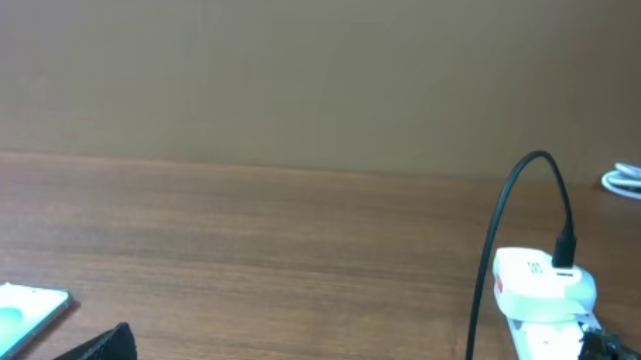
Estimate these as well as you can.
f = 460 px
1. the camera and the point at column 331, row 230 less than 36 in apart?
yes
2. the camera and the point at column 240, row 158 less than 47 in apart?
yes
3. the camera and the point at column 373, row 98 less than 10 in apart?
no
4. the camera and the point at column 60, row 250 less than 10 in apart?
no
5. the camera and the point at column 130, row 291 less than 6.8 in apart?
no
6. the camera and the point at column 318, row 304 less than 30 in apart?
yes
